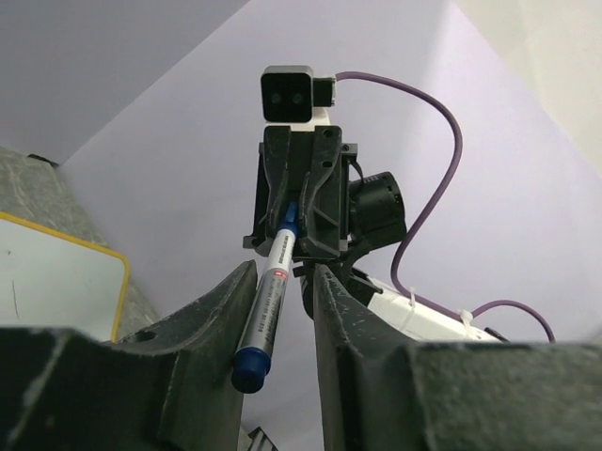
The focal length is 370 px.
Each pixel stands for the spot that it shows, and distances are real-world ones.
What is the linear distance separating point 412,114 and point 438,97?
0.064 metres

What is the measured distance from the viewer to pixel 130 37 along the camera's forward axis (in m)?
0.673

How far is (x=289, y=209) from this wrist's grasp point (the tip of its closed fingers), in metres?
0.063

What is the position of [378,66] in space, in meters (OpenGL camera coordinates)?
(0.164, 0.336, -0.760)

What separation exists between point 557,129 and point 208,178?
0.719 m

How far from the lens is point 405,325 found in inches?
14.54

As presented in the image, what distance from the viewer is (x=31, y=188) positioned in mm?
660

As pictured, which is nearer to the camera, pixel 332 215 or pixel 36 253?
pixel 332 215

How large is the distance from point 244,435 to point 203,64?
0.757m

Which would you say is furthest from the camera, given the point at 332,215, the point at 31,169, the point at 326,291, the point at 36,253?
the point at 31,169

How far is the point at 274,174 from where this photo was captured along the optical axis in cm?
24.5

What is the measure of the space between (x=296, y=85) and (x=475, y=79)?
60.9 cm

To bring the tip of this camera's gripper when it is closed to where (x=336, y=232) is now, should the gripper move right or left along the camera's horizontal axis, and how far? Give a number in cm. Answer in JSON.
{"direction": "right", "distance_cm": 3.2}

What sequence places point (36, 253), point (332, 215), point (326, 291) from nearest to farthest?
point (326, 291) < point (332, 215) < point (36, 253)

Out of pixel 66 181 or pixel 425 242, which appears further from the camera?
pixel 66 181

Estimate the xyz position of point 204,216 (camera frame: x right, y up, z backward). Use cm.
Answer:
(-20.0, 2.4, -77.5)

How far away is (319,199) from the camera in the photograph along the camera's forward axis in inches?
9.82

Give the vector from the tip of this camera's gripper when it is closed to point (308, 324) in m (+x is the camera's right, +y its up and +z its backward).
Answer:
(0.022, -0.175, -0.585)

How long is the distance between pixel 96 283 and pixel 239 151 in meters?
0.438

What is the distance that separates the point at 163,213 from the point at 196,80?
296 mm

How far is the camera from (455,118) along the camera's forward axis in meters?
0.741

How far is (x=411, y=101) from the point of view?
75.3cm

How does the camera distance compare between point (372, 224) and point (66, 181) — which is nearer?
point (372, 224)

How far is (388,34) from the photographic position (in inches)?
29.95

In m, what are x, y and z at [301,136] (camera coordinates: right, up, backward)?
(0.001, 0.071, -0.288)

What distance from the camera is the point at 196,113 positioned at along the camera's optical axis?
0.785m

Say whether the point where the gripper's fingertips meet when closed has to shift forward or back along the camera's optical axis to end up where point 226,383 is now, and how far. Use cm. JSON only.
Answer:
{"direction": "back", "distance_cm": 4.6}
